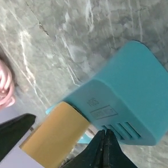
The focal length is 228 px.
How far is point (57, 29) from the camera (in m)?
0.162
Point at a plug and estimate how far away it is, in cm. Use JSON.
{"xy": [55, 134], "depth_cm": 14.8}
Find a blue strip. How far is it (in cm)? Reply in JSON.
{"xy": [127, 105], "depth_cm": 10.7}
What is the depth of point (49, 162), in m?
0.146
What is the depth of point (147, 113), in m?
0.110
